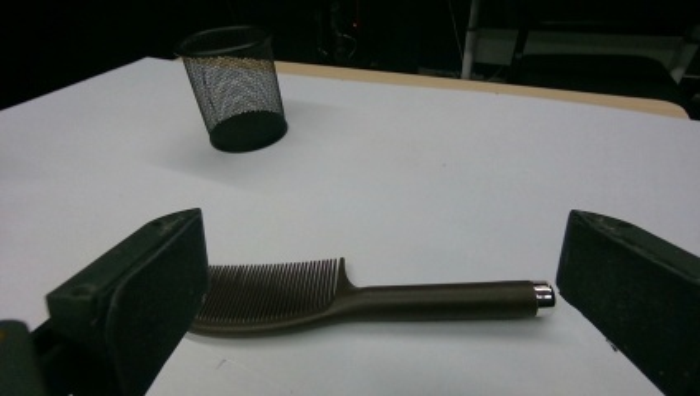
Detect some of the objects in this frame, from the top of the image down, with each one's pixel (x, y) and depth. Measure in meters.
1. black mesh pen holder: [230, 70], 0.306 m
2. black chair: [629, 73], 0.951 m
3. dark brown comb: [241, 301], 0.210 m

